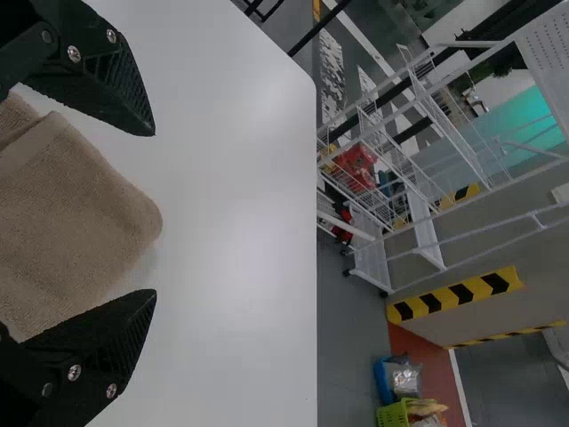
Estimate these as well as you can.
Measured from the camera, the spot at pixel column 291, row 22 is 140.2 inches away.
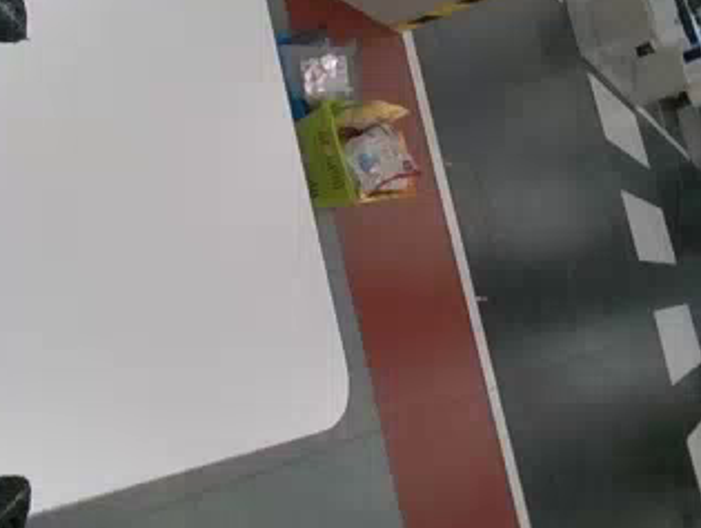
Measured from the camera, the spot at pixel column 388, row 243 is 107.3 inches away.
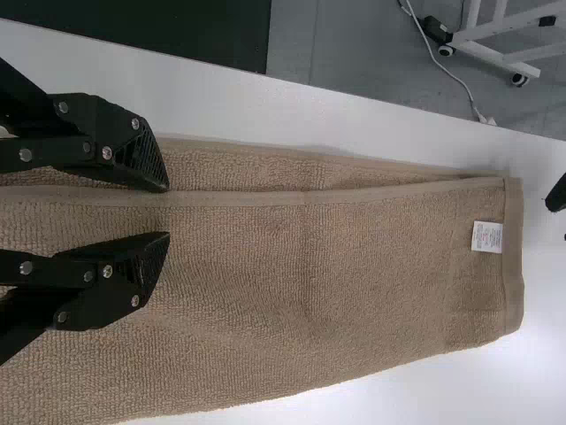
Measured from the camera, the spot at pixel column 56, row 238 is 7.5 inches away.
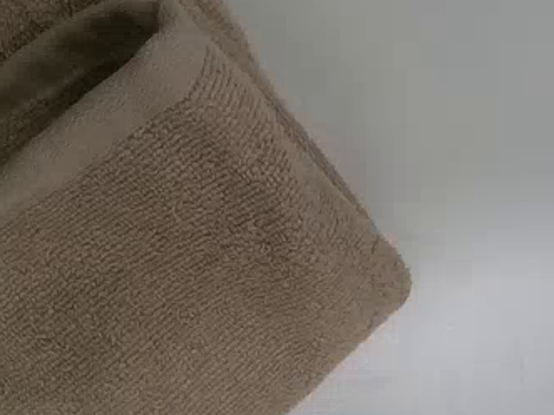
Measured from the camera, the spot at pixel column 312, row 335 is 9.9 inches away.
